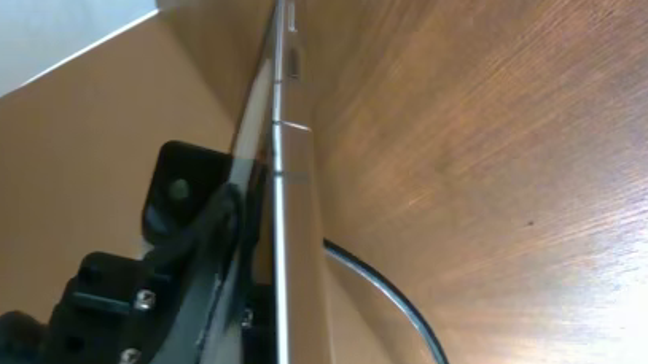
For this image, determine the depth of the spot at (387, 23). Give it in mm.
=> Approximately 386 millimeters.
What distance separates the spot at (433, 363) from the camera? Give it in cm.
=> Approximately 66.1 centimeters.
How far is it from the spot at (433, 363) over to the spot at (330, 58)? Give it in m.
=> Approximately 0.408 meters.
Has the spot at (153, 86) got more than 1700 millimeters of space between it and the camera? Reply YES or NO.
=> NO.
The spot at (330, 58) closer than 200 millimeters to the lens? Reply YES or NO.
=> NO.
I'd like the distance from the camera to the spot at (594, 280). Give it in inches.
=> Approximately 13.7 inches.
